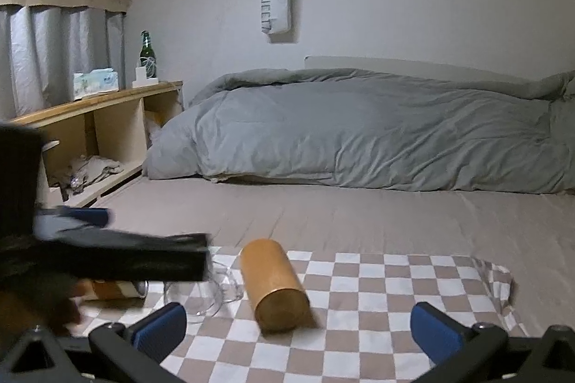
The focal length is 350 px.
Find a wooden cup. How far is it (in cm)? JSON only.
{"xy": [276, 294], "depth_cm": 39.4}
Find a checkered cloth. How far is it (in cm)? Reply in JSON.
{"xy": [362, 351], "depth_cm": 38.0}
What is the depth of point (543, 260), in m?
0.658
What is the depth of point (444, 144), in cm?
109.5
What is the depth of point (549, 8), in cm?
107.8
